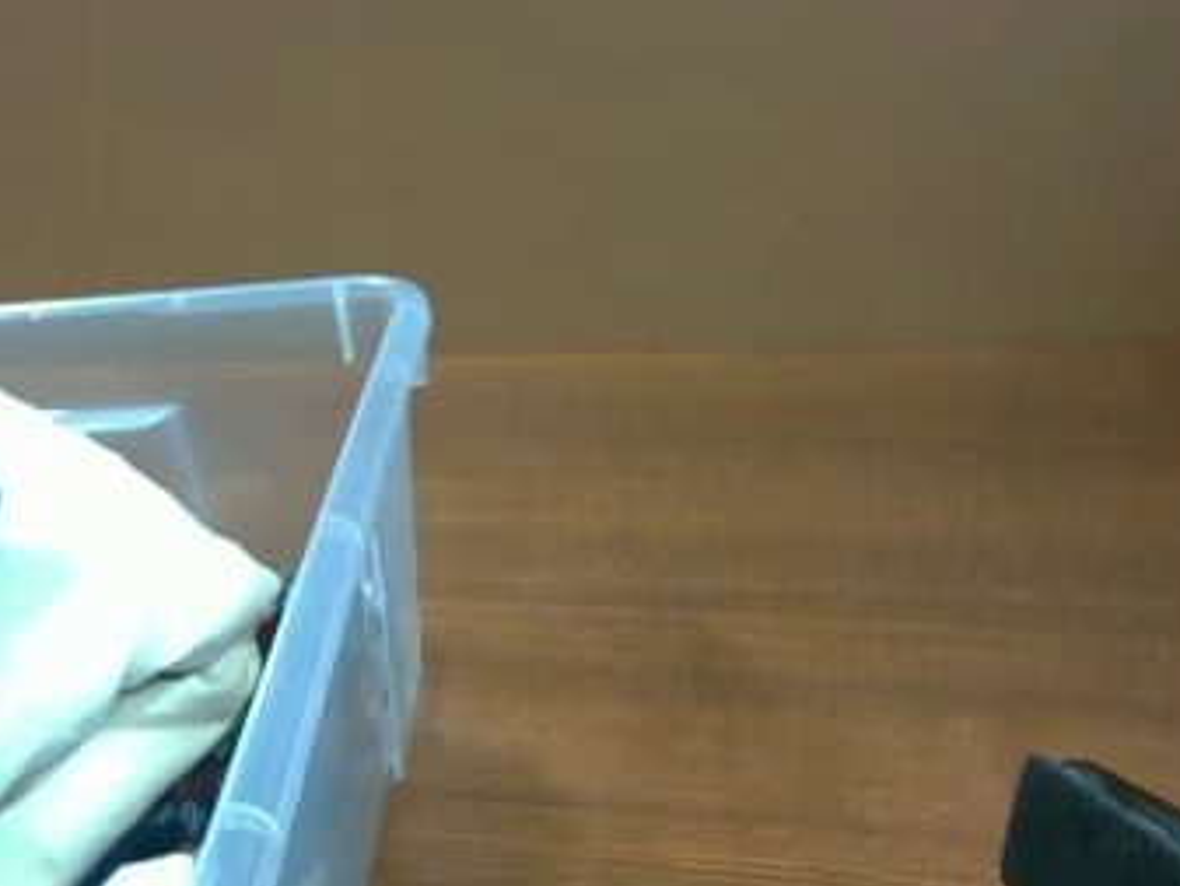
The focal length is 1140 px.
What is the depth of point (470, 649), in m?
0.414
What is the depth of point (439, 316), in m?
0.642
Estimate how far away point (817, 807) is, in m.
0.332
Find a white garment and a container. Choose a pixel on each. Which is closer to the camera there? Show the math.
White garment: at (15, 863), depth: about 24.9 cm
Container: at (239, 383), depth: about 38.6 cm
Compare the depths: 24.9 < 38.6
Closer: white garment
